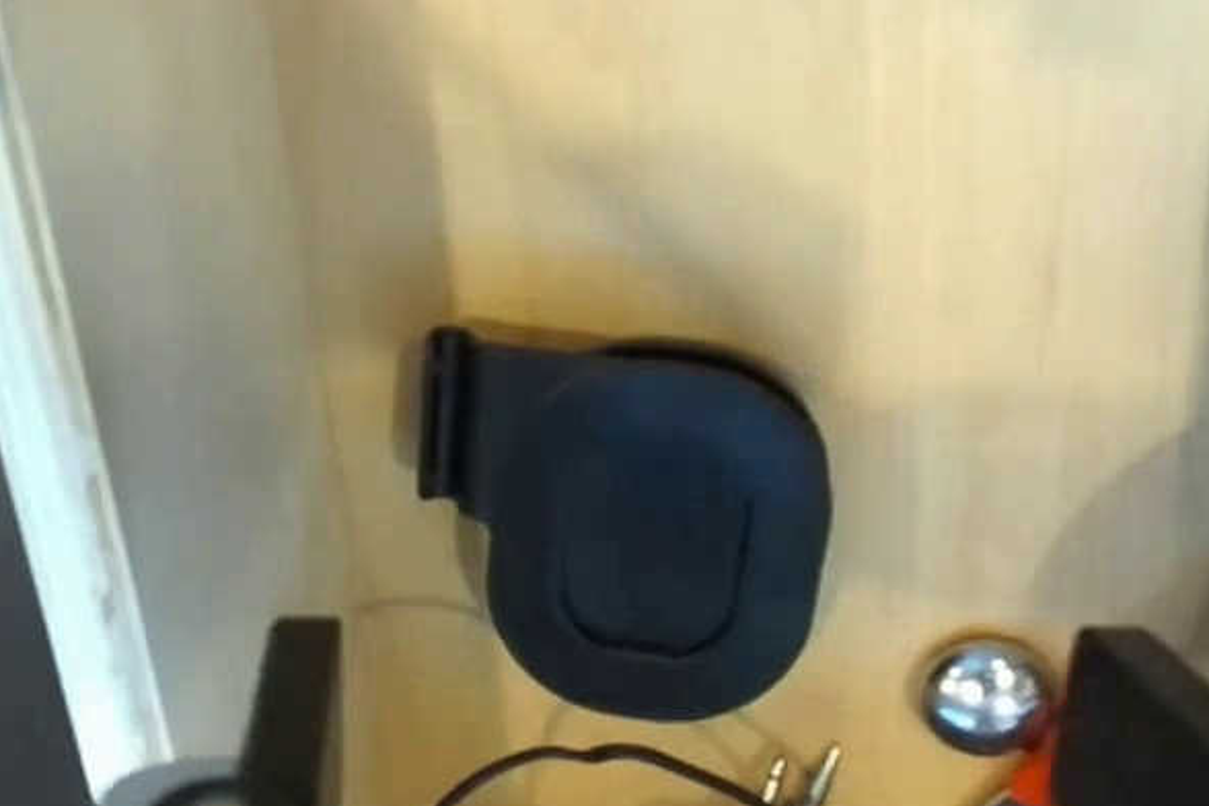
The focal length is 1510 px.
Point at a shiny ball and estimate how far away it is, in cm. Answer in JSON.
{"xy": [985, 693], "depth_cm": 25.5}
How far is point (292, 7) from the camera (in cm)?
22.9
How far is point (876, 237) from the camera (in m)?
0.229
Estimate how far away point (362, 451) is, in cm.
26.2
